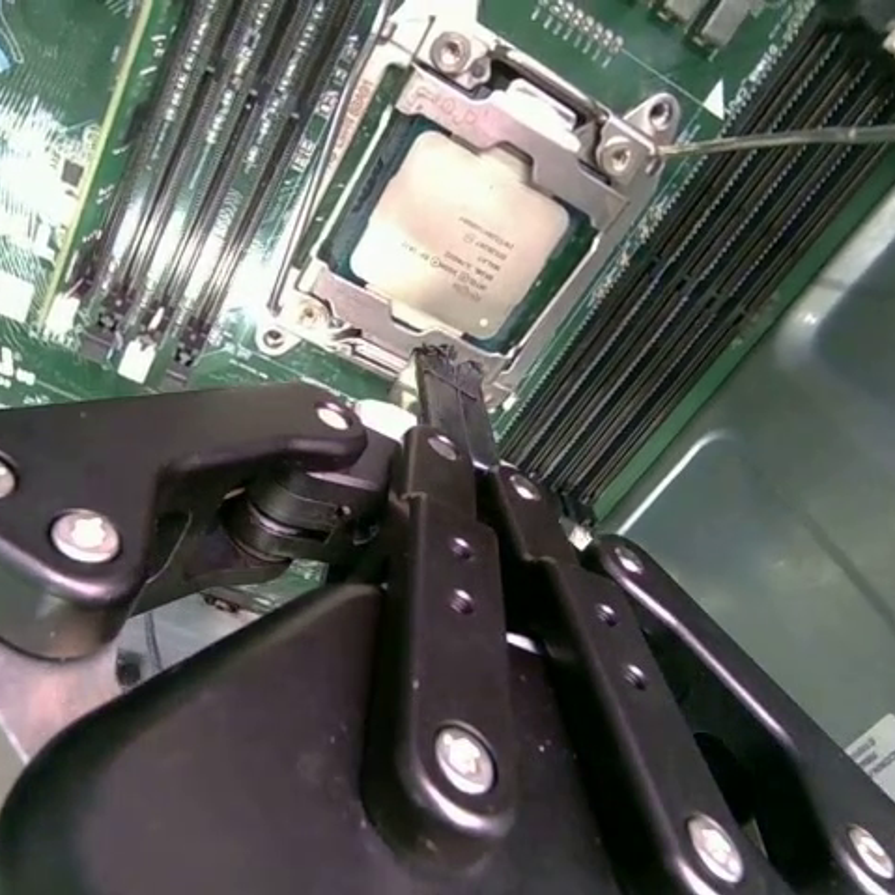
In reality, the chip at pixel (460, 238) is 0.043 m wide.
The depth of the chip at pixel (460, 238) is 0.178 m.
